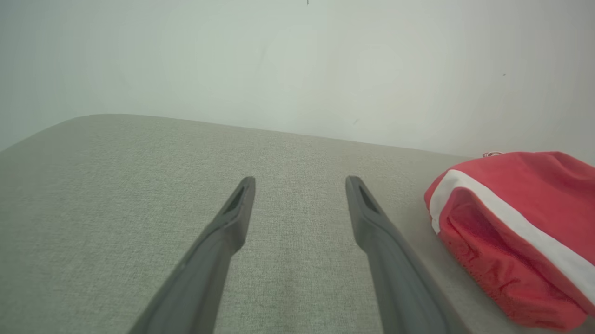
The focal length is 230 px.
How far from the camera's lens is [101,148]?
293 millimetres

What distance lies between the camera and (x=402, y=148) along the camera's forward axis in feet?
1.585

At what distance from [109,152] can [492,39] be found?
0.854m

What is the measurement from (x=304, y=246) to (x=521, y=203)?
21.9 cm

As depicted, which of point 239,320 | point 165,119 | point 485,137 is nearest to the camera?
point 239,320

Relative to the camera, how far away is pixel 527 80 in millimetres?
606

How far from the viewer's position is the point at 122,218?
20.3 centimetres

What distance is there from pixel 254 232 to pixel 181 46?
0.496 metres

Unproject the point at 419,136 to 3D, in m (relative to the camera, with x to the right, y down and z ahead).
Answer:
(0.362, -0.122, 0.664)

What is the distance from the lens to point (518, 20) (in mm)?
525

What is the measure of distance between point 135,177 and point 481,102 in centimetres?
83.8

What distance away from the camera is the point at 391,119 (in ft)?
2.066

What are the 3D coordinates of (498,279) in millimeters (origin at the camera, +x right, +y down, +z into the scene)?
(173, 89, 185)

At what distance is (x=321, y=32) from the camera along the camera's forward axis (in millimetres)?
507

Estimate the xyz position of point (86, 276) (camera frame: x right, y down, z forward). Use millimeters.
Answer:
(-159, 75, 160)

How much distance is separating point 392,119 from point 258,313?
61.2cm

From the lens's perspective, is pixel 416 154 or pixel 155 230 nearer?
pixel 155 230

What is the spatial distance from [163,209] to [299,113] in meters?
0.449

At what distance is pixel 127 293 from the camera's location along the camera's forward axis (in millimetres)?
157

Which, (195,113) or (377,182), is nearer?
(377,182)

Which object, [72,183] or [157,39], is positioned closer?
[72,183]

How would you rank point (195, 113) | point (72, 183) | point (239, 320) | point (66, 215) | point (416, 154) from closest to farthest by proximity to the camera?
1. point (239, 320)
2. point (66, 215)
3. point (72, 183)
4. point (416, 154)
5. point (195, 113)

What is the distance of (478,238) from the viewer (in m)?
0.206
